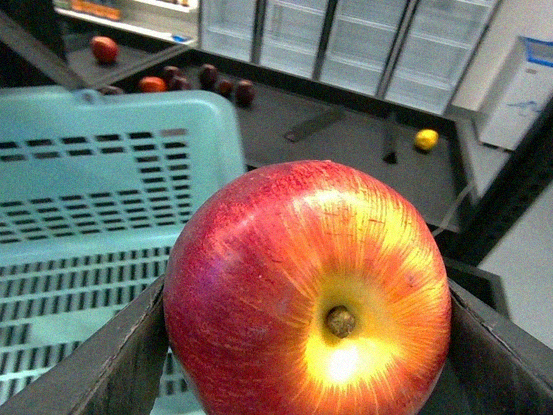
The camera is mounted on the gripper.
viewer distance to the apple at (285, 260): 7.0 cm.
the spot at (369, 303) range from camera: 7.7 cm.
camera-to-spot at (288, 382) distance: 6.9 cm.
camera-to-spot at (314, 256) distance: 7.2 cm.
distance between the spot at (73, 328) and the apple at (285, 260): 37.2 cm.
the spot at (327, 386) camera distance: 7.2 cm.
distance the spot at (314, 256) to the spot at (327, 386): 2.7 cm.
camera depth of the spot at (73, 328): 35.5 cm.
